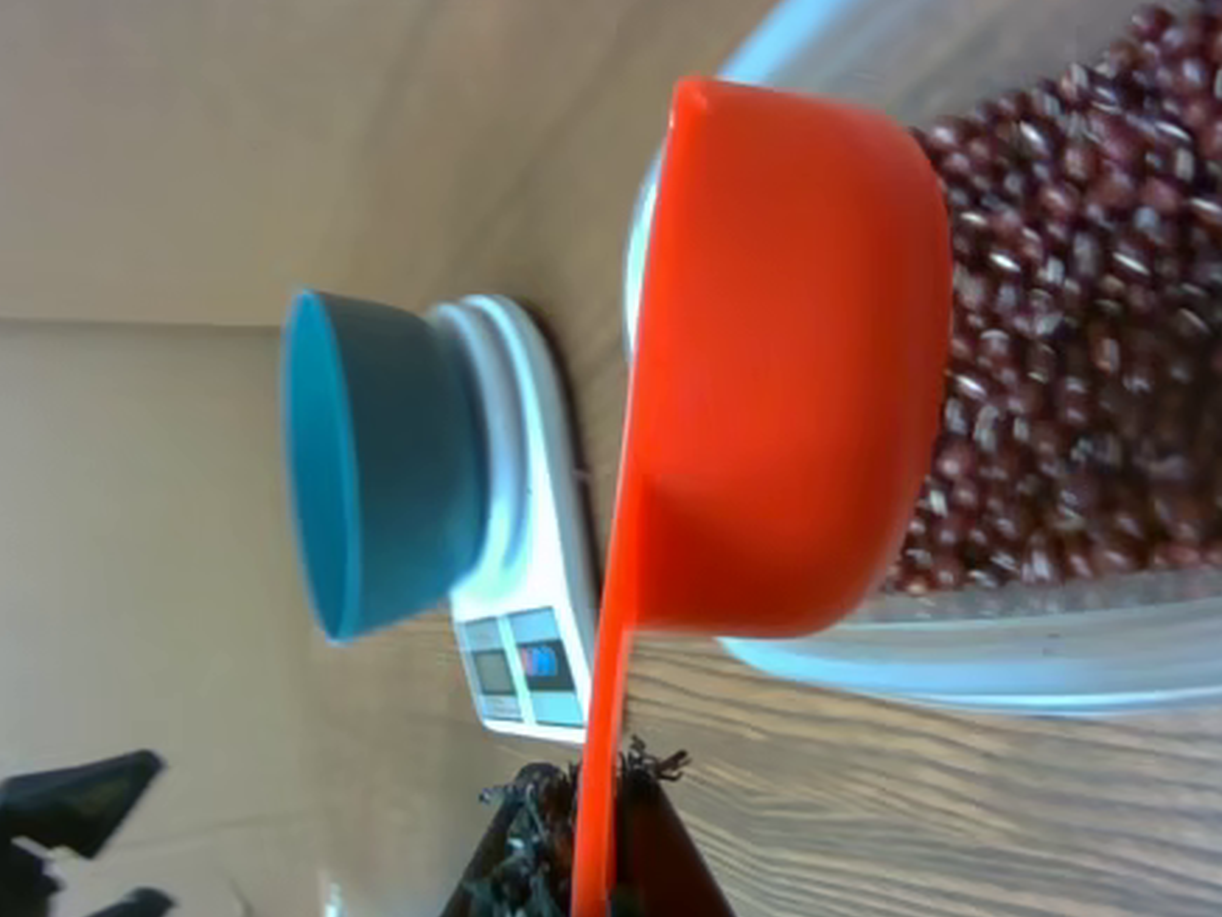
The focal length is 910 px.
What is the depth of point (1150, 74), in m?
0.149
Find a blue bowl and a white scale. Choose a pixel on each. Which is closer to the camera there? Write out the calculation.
Blue bowl: at (376, 377), depth ~ 36.8 cm
White scale: at (519, 598), depth ~ 43.0 cm
Comparison: 36.8 < 43.0
Closer: blue bowl
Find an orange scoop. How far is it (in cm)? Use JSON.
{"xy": [780, 424], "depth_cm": 9.1}
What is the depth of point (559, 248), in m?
0.418
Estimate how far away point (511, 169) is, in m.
0.463
